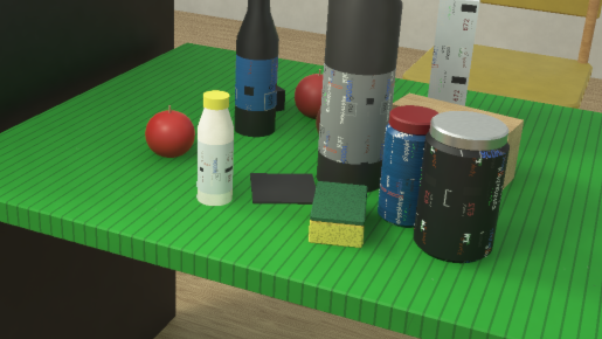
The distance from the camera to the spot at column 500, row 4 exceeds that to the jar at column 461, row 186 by 149.1 centimetres.
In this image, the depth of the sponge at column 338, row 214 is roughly 90.7 centimetres.
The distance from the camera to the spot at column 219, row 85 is 137.9 centimetres.
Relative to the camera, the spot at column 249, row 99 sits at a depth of 116.1 centimetres.
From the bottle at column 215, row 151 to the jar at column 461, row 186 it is 28.4 centimetres.
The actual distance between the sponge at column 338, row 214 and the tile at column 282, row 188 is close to 14.0 centimetres.
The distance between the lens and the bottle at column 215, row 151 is 95.3 centimetres.
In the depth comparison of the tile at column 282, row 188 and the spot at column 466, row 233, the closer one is the spot at column 466, row 233.
